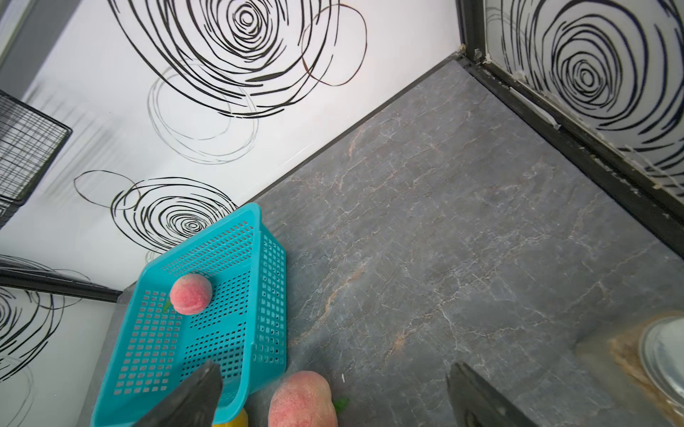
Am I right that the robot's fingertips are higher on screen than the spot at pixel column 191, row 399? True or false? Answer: true
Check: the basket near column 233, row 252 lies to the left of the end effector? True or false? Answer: true
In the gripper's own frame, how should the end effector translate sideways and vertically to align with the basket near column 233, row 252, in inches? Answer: left by 8.0 in / down by 7.2 in
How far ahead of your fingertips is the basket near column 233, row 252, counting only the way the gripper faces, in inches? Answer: roughly 12.5 in
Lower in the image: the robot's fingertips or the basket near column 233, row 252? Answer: the robot's fingertips
